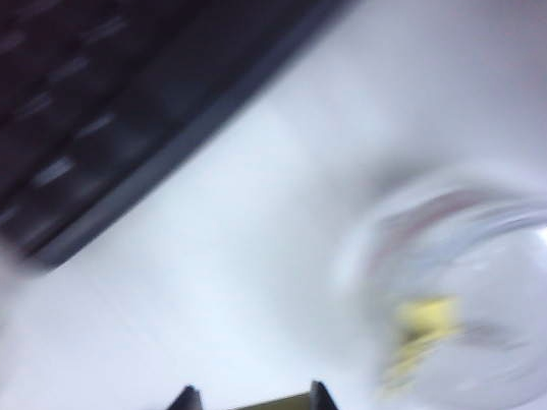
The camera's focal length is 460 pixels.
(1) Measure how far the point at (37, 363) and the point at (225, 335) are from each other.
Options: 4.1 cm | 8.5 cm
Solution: 8.5 cm
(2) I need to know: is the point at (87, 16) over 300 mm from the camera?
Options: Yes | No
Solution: No
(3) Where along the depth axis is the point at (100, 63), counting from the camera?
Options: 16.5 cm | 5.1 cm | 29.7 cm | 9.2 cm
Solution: 16.5 cm
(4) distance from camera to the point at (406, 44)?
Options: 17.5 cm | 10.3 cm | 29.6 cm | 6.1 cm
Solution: 17.5 cm
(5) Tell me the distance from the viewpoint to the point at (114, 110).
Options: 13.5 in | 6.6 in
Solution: 6.6 in
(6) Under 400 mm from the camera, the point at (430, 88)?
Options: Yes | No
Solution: Yes
